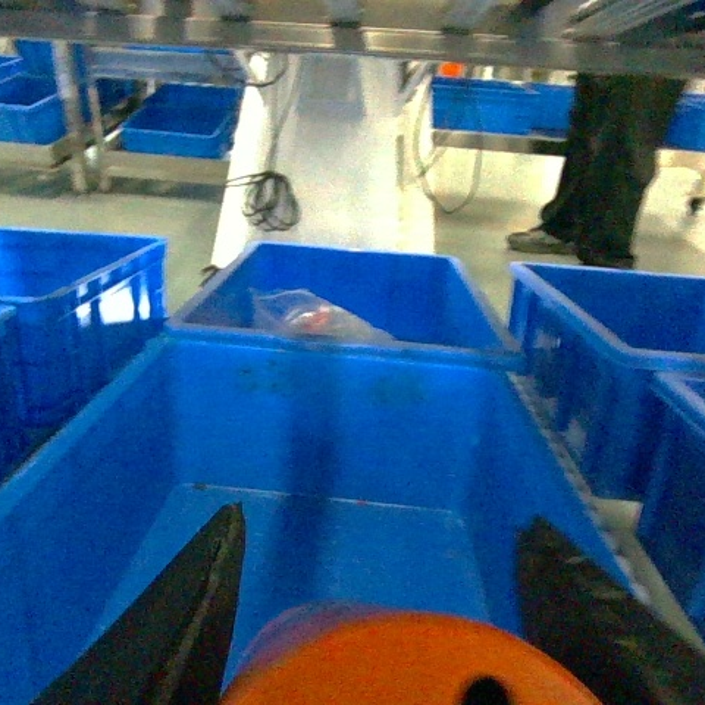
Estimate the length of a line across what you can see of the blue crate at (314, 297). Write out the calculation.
True size: about 33.7 cm
Endpoints: (205, 287), (493, 314)
Size in pixels = sqrt((493 - 205)^2 + (314 - 287)^2) = 289 px
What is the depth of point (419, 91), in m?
1.151
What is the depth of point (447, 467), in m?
0.563
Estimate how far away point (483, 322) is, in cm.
66.6
